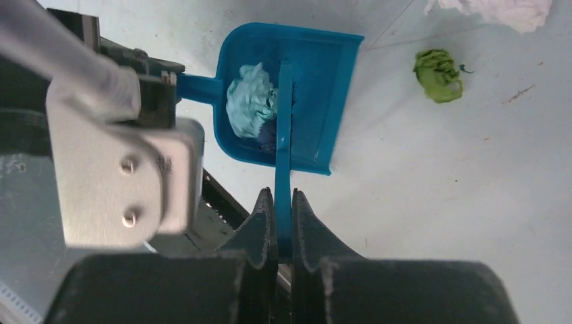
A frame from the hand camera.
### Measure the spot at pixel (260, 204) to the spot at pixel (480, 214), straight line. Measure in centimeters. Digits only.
24.8

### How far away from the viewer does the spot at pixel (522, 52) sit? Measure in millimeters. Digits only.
220

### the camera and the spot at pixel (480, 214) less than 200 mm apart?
No

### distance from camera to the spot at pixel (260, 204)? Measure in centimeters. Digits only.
11.3

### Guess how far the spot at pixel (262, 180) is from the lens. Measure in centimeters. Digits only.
31.6

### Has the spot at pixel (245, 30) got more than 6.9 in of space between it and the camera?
Yes

